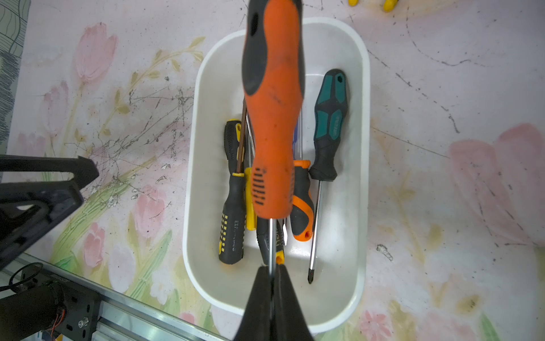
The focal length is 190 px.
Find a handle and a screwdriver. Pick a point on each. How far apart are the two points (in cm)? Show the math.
Handle: pixel (273, 59), depth ≈ 6.7 cm
Screwdriver: pixel (233, 217), depth ≈ 20.9 cm
Offset across the image ≈ 9.6 cm
Depth offset = 20.9 - 6.7 = 14.2 cm
Total distance = √(offset across the image² + depth offset²) = √(9.6² + 14.2²) = 17.1 cm
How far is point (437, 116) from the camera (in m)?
0.192
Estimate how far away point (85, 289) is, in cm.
31.1
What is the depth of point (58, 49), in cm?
39.6
